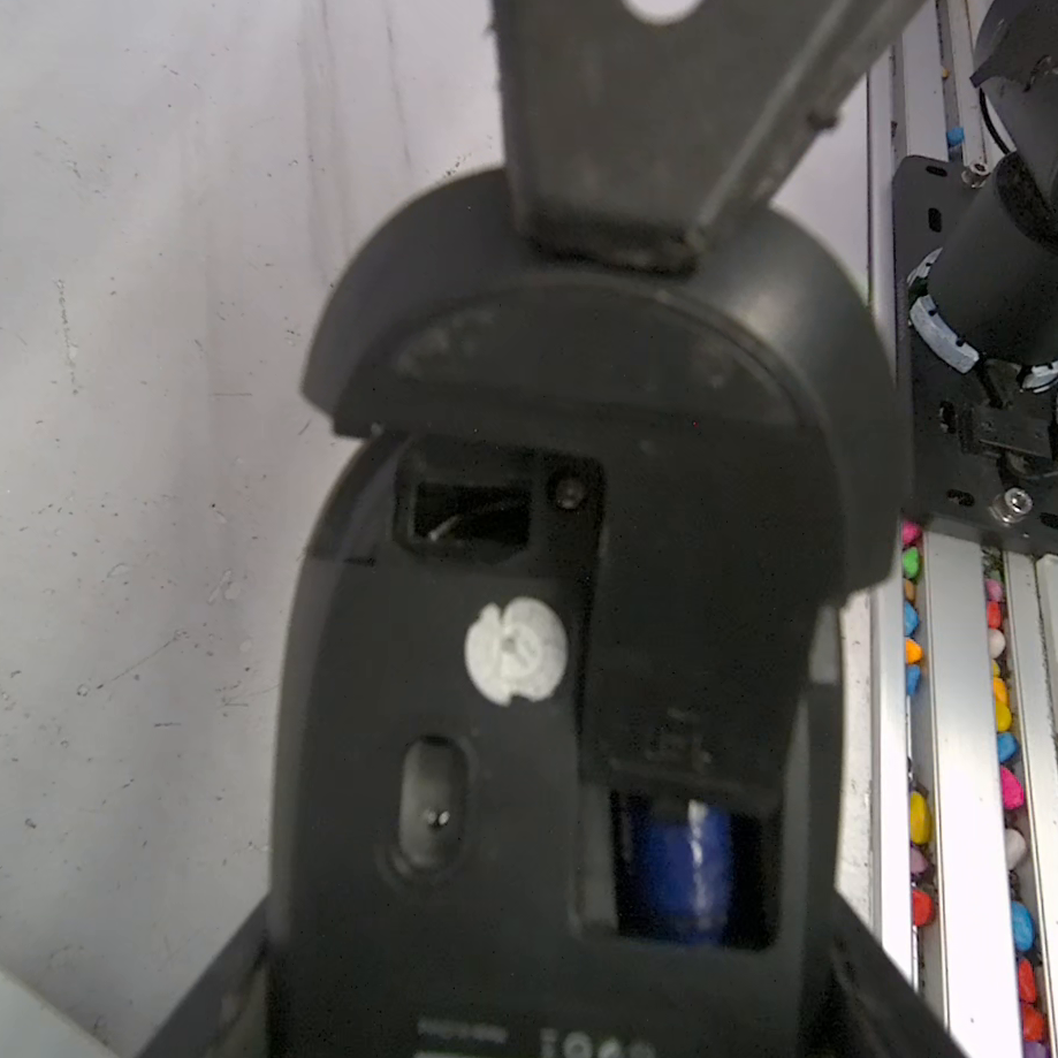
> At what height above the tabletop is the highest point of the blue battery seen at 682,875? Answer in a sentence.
Measured up from the tabletop, the highest point of the blue battery seen at 682,875 is at 0.16 m.
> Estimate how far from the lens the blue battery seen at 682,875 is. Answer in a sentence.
The blue battery seen at 682,875 lies at roughly 0.07 m from the camera.
